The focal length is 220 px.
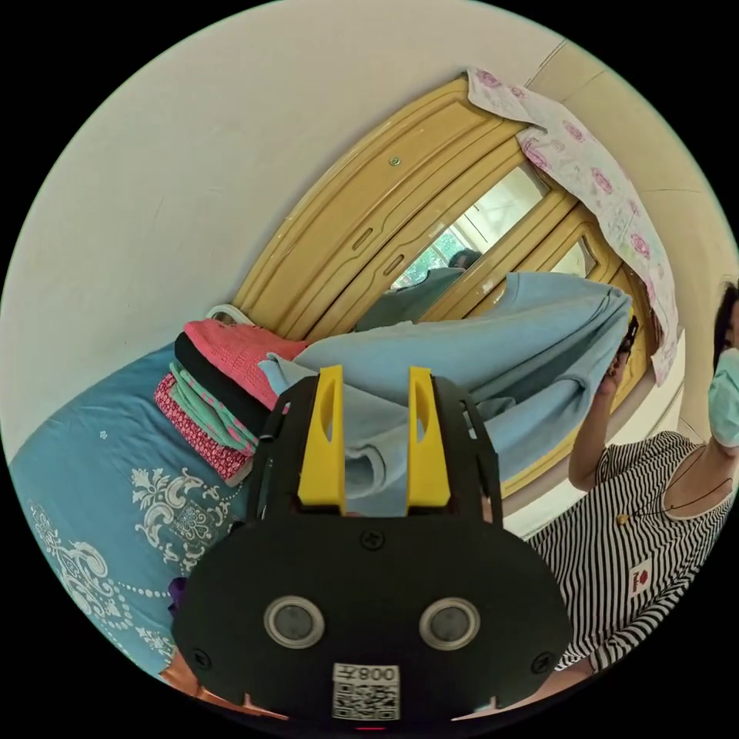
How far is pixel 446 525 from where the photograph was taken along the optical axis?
0.160ft

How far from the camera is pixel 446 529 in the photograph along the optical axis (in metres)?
0.05

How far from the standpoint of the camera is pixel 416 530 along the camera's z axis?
4.8cm
